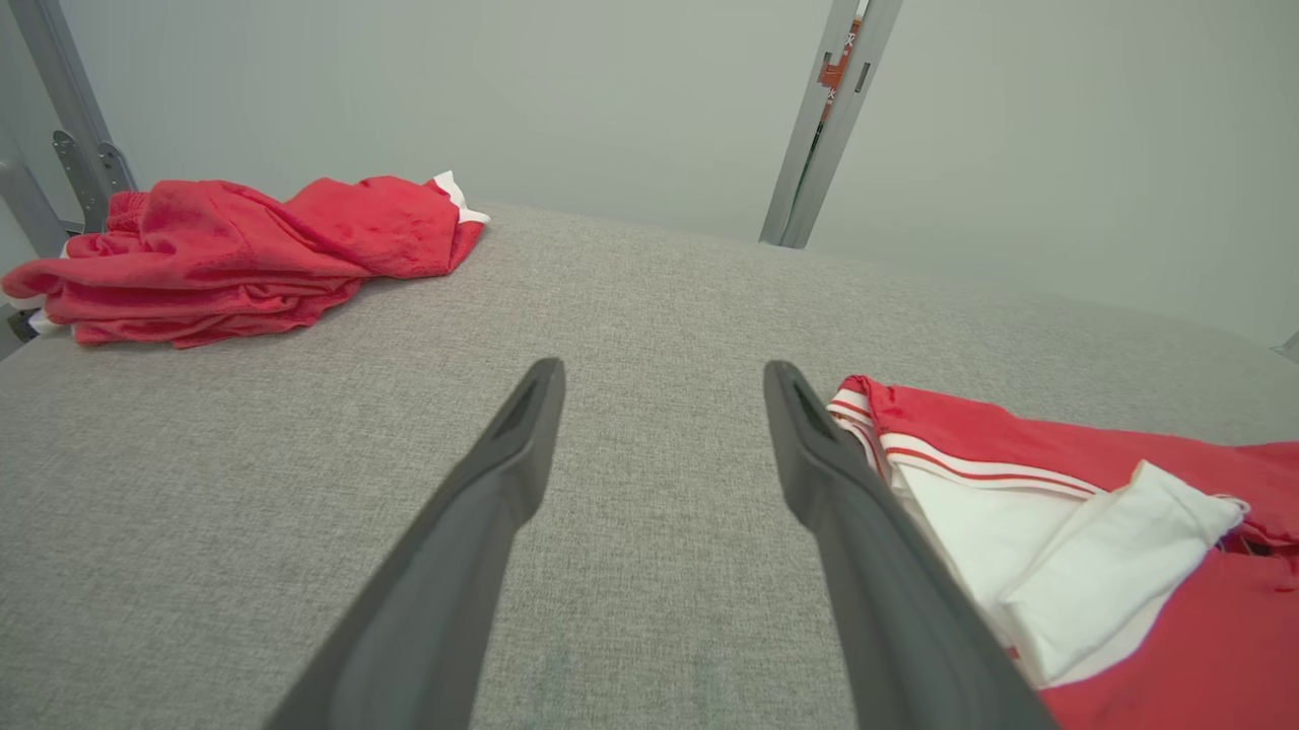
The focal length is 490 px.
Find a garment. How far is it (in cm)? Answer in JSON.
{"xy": [214, 265], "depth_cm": 21.5}
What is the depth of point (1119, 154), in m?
0.652
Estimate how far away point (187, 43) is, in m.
0.596
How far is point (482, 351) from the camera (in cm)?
25.9
